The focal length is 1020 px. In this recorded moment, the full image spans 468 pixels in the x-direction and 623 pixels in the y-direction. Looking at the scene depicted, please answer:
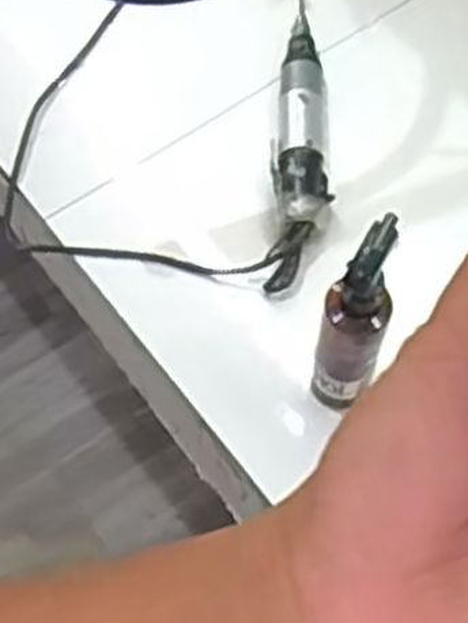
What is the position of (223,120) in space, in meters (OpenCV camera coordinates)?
(-0.007, -0.139, 0.755)

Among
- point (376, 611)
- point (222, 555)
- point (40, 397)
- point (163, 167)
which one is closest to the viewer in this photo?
point (376, 611)

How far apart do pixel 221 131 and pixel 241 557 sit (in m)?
0.522

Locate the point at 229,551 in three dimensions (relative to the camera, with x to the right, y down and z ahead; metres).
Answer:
(-0.001, 0.065, 0.275)

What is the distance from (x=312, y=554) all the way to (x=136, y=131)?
53.5 centimetres

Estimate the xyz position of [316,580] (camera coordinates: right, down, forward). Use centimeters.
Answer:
(2.0, 6.7, 25.1)

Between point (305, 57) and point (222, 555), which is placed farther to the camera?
point (305, 57)

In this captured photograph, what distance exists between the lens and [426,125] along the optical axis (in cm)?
75.5

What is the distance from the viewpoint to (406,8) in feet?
2.663

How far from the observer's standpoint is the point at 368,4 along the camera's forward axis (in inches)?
31.86

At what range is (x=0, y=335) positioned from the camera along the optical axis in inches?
60.06

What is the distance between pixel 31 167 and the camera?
736 millimetres

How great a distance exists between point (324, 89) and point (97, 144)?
0.548 ft

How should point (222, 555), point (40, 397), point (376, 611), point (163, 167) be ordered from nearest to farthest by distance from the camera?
point (376, 611) → point (222, 555) → point (163, 167) → point (40, 397)

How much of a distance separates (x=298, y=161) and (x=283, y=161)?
0.011 metres

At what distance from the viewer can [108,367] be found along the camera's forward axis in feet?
4.883

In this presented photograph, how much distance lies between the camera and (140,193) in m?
0.730

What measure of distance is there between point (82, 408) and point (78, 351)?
0.274 feet

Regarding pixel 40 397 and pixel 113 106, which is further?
pixel 40 397

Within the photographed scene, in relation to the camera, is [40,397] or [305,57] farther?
[40,397]

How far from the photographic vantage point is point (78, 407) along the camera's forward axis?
1.485 m

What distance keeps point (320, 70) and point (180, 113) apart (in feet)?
0.347

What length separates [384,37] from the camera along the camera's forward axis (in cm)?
79.5
